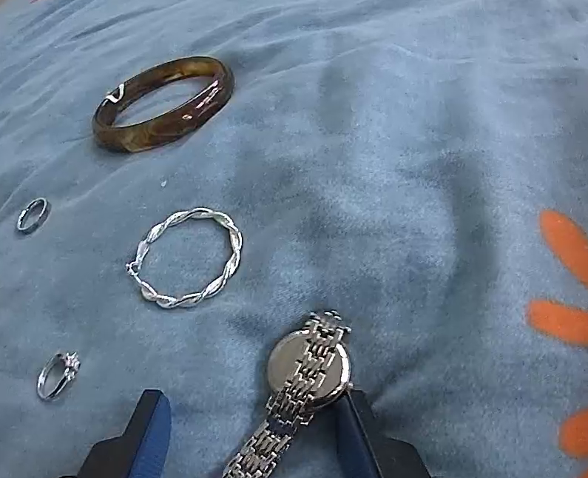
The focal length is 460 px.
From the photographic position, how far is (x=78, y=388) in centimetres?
13.3

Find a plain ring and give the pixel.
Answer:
[32, 214]

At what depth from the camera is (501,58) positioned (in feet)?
0.58

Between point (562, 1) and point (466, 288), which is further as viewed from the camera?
point (562, 1)

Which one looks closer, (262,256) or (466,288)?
(466,288)

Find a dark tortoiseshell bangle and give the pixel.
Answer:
(164, 101)

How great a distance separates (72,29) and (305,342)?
1.339 feet

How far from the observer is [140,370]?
13.0cm

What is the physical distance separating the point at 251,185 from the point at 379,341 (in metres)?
0.07

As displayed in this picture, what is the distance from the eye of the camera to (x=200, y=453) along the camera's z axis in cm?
10.9

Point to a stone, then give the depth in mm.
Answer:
(58, 374), 139 mm

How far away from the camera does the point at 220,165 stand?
172 mm

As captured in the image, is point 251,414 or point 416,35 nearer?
point 251,414

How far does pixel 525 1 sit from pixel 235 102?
0.17 meters

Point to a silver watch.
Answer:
[286, 410]

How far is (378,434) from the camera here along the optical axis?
0.09 meters

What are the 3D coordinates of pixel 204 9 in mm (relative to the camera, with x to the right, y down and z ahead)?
(-59, -163, 289)

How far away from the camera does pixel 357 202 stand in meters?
0.14

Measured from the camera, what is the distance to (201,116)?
195 mm

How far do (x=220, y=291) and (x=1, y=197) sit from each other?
17.4cm

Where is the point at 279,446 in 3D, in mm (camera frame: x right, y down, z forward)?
(-3, 51, 105)
